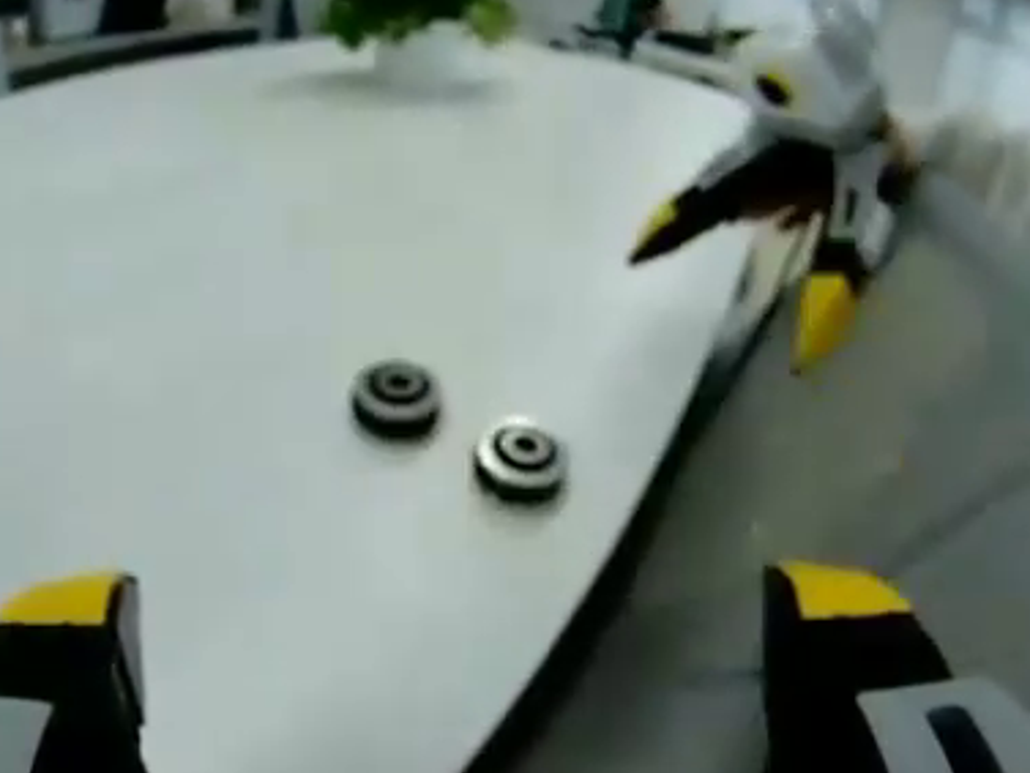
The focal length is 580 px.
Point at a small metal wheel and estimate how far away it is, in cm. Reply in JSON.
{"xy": [397, 400], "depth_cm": 26.9}
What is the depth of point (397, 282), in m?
0.396
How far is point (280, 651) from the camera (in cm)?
17.4
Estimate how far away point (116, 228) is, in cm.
42.0
